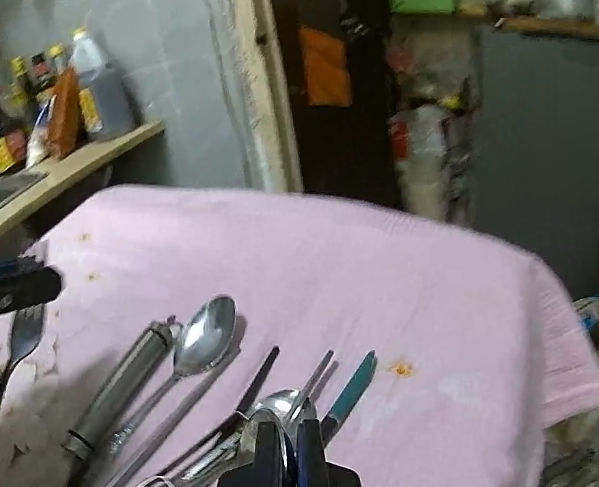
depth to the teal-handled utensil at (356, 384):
0.206 metres
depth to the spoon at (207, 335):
0.232 metres
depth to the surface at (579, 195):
0.845 metres
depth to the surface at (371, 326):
0.243 metres
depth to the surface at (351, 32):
1.261 metres
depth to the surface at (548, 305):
0.281 metres
